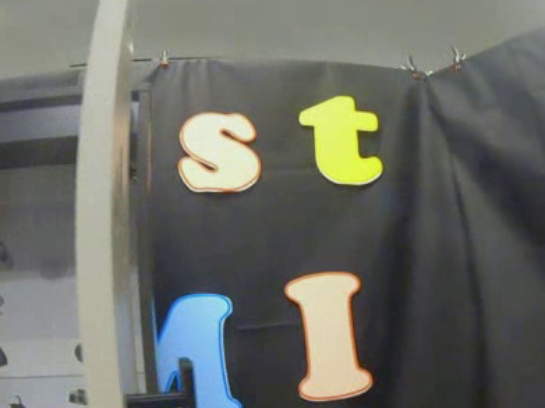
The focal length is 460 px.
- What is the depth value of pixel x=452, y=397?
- 823mm
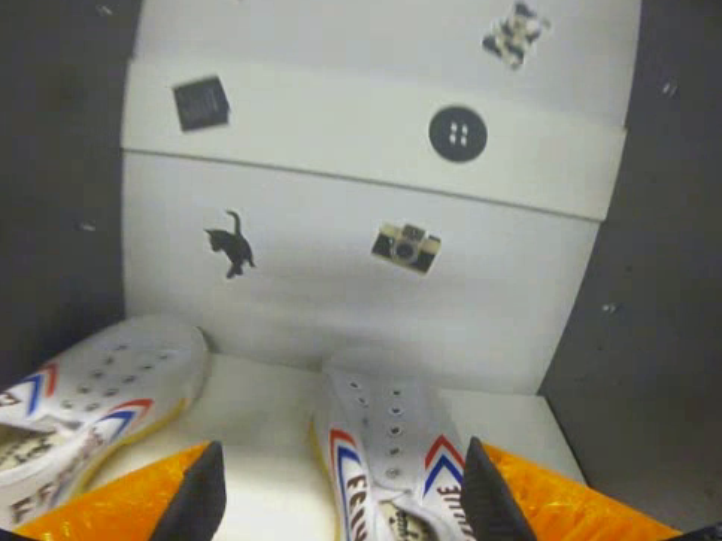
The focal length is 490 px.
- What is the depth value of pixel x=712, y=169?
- 193mm
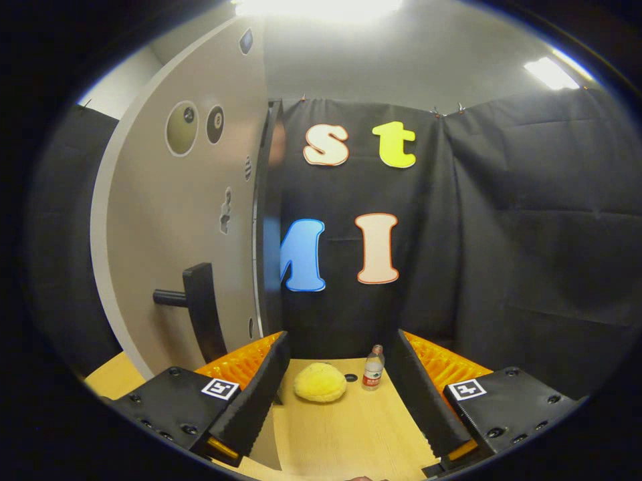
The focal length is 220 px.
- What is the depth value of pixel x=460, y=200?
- 664mm
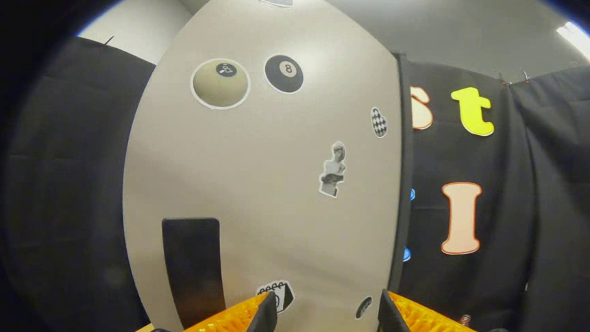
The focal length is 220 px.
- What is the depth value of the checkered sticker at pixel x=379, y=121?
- 284mm
